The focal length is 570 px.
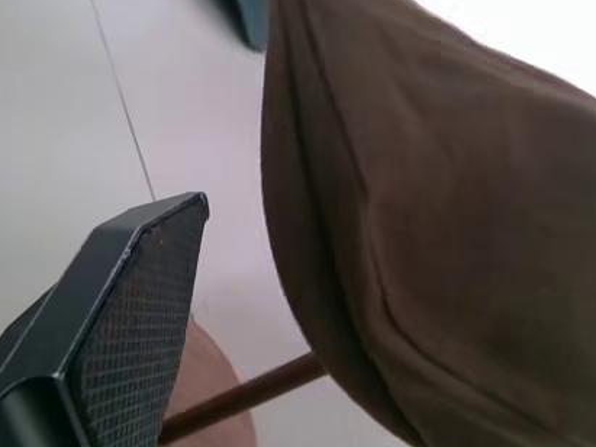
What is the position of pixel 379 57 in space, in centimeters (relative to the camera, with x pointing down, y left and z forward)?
(-4.0, -2.0, 13.5)

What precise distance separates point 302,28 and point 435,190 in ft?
0.160

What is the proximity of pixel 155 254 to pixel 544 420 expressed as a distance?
8.6 cm

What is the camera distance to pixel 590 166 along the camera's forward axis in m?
0.138

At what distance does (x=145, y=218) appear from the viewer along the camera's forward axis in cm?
8.4

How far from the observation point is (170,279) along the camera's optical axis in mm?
87

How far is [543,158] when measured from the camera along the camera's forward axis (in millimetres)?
140

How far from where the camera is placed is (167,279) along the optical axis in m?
0.086

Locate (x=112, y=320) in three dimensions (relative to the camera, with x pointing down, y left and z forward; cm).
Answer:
(1.1, 2.1, 6.7)

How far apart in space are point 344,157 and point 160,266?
55 mm

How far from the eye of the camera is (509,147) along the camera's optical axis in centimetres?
14.1

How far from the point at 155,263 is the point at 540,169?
0.331ft

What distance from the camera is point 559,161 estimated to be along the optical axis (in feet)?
0.459

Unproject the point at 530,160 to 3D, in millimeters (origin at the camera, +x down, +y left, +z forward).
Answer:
(-16, -58, 140)

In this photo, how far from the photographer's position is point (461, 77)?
0.473 ft

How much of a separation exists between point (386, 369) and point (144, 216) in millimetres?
60

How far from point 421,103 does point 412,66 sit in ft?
0.033

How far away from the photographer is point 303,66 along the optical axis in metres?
0.127
